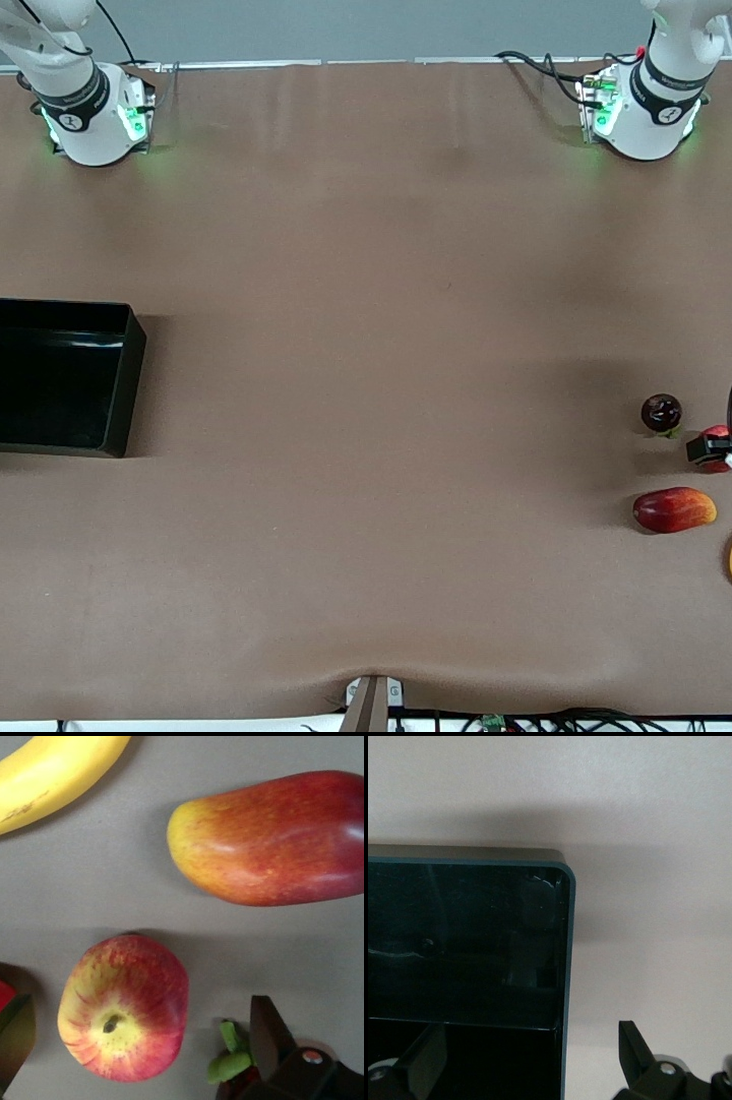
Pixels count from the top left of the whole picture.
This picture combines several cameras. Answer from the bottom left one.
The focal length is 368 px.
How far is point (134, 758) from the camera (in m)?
0.22
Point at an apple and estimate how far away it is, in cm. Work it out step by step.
Pixel: (125, 1005)
Edge pixels: (107, 1079), (142, 935)
Apparent size = sqrt((142 - 107)^2 + (1079 - 935)^2) = 148 px
True size: about 7.6 cm
Depth = focal length * true size / apparent size = 368 * 7.6 / 148 = 18.9 cm
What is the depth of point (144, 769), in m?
0.22
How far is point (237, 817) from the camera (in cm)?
17.1
